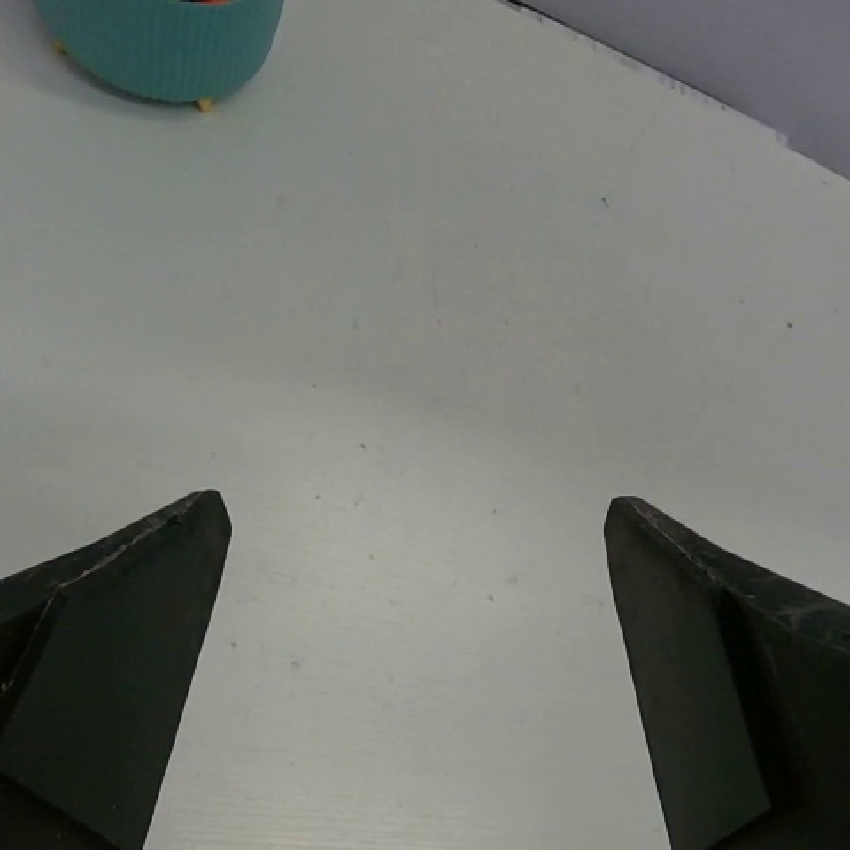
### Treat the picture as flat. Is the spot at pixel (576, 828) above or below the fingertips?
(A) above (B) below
(B) below

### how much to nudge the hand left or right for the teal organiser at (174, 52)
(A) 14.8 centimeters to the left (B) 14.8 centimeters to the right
(A) 14.8 centimeters to the left

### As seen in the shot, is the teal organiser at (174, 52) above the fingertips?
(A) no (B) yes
(B) yes

